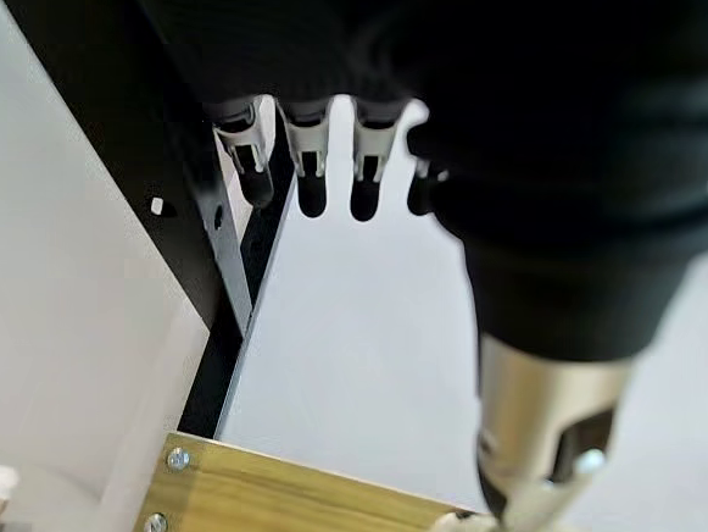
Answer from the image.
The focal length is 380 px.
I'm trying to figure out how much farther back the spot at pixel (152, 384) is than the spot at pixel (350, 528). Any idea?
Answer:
0.038 m.
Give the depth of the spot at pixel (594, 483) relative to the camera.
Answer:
0.226 m.
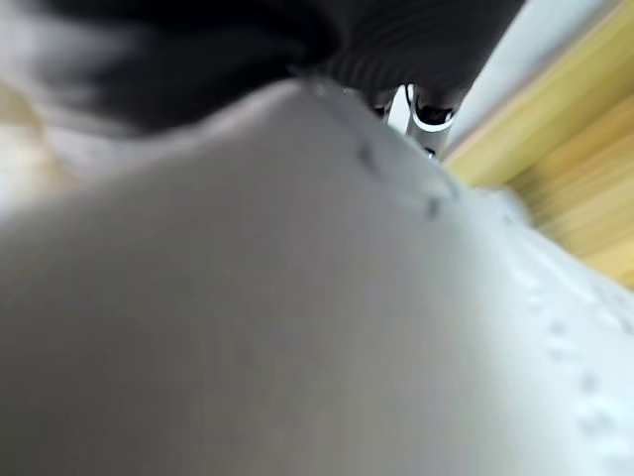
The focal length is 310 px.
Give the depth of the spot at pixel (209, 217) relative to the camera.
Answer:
0.067 m.
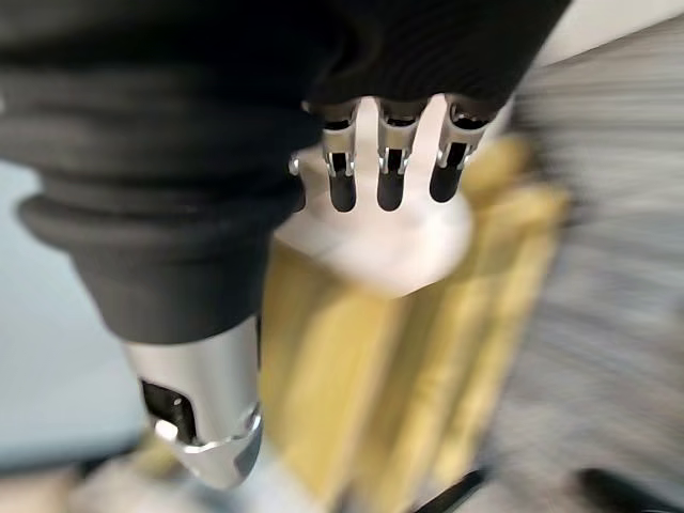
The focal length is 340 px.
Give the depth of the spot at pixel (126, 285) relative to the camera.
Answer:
0.055 m.
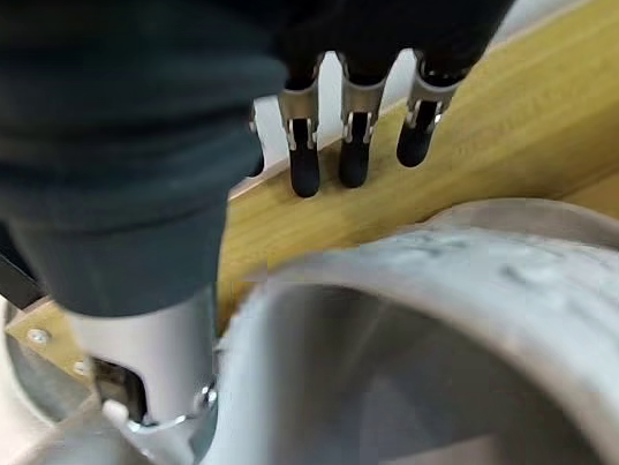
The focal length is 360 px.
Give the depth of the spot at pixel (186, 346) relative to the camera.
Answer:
0.073 m.
